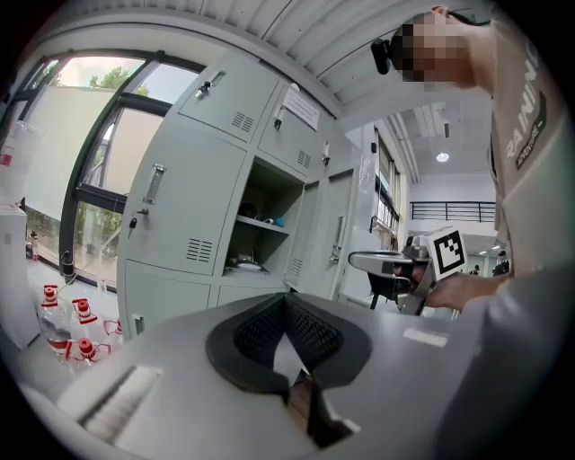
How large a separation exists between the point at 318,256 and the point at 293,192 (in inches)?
13.28

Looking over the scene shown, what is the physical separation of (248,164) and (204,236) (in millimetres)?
266

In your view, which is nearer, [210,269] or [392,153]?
[210,269]

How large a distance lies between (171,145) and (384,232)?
2.953 meters

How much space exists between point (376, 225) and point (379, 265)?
2543 mm

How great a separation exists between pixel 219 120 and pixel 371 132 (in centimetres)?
305.5

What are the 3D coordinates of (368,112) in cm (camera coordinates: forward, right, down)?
(111.8, 94.3, -131.8)

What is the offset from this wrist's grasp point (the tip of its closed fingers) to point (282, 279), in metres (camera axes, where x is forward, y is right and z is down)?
(0.414, -0.021, 0.152)

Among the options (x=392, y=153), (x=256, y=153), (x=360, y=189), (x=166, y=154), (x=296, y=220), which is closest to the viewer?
(x=166, y=154)

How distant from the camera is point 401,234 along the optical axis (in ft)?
15.497

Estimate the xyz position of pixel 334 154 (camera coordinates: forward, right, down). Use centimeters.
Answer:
(67.7, 27.2, -41.5)

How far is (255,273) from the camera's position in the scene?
0.509 metres

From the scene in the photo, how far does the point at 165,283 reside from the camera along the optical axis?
0.970 feet

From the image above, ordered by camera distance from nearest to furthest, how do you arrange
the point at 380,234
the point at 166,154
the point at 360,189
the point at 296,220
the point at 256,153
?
the point at 166,154 → the point at 256,153 → the point at 296,220 → the point at 360,189 → the point at 380,234

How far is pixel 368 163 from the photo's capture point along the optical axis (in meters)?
1.017

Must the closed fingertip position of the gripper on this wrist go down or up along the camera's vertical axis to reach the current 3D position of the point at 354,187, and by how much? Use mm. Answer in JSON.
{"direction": "up", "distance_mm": 174}

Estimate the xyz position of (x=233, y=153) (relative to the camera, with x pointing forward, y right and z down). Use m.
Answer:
(0.385, -0.167, -0.240)

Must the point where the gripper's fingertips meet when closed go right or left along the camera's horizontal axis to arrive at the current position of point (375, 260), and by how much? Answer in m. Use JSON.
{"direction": "right", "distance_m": 0.139}

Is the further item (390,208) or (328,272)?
(390,208)

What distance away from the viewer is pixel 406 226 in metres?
4.758

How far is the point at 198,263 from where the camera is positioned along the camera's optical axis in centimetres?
34.9

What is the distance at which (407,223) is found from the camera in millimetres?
4815

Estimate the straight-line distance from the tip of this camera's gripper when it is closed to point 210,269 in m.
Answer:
0.357

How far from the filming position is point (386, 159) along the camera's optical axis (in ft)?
13.051

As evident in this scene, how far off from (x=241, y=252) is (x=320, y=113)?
911 mm

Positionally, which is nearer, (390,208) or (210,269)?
(210,269)

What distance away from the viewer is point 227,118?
0.358 metres
